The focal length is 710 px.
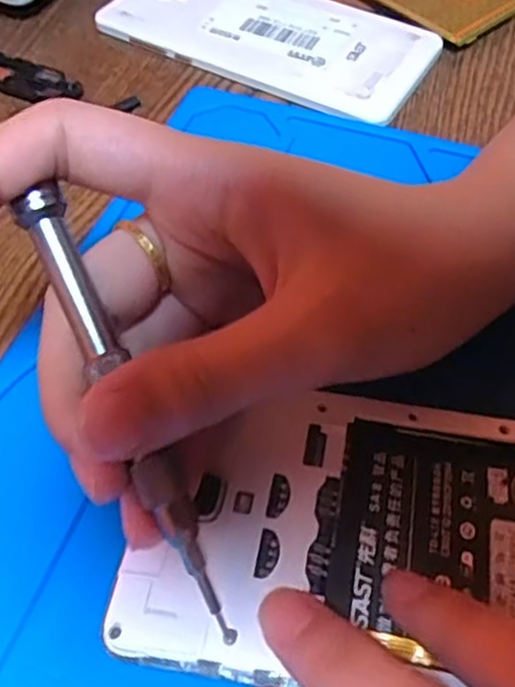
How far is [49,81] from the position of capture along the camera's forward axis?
11.31 inches

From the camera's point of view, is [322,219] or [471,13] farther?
[471,13]

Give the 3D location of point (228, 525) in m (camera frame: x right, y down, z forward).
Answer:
(-0.006, 0.042, 0.174)

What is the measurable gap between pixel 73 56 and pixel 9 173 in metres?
0.182

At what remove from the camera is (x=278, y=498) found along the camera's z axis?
178 mm

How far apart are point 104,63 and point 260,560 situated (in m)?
0.222

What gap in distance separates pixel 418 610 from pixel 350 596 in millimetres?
18

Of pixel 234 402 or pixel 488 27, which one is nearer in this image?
pixel 234 402

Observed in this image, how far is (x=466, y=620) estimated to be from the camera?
149 mm

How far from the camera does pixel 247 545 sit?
172mm

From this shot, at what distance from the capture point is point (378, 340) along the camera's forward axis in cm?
15.3

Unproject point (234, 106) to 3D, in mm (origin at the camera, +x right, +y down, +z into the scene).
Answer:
(-9, -94, 276)

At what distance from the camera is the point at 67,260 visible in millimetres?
157

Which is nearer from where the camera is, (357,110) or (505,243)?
(505,243)

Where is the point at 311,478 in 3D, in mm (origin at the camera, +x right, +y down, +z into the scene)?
(14, 33, 180)

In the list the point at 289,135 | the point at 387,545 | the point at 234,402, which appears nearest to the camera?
the point at 234,402

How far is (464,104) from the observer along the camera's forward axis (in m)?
0.280

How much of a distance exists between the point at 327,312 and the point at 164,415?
0.039m

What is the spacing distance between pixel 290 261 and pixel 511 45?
8.71 inches

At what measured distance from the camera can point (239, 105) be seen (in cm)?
27.6

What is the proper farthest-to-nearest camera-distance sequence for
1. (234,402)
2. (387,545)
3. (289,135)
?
(289,135) → (387,545) → (234,402)

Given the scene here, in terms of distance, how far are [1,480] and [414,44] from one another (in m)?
0.235

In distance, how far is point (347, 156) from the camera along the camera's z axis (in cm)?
26.9
